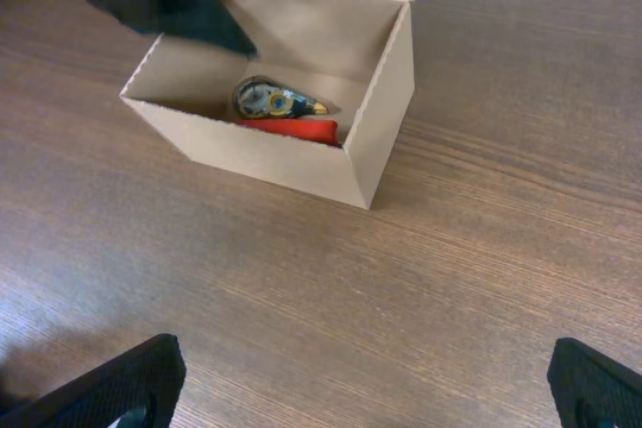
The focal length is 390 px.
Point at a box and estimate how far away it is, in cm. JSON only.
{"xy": [335, 46], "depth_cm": 35.5}
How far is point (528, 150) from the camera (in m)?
0.34
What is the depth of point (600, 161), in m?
0.32
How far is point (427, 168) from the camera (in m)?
0.35
